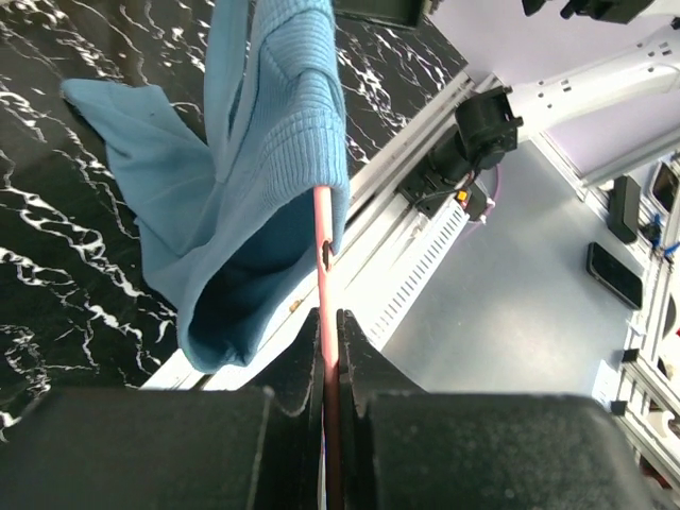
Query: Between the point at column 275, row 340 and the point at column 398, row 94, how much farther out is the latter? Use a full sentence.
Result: The difference in camera distance, the point at column 398, row 94 minus the point at column 275, row 340, is 22.4 cm.
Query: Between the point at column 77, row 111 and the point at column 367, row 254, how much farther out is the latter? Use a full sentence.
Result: The difference in camera distance, the point at column 367, row 254 minus the point at column 77, row 111, is 10.9 cm.
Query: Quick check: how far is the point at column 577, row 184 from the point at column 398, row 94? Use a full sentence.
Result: The distance from the point at column 577, row 184 to the point at column 398, row 94 is 42.9 cm.
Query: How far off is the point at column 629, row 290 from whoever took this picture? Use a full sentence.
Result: The range from the camera to the point at column 629, row 290 is 77.1 cm.
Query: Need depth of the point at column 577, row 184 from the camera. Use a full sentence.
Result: The estimated depth of the point at column 577, row 184 from the camera is 82.9 cm.
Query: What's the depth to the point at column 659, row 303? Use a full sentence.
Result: Looking through the camera, the point at column 659, row 303 is about 82.3 cm away.
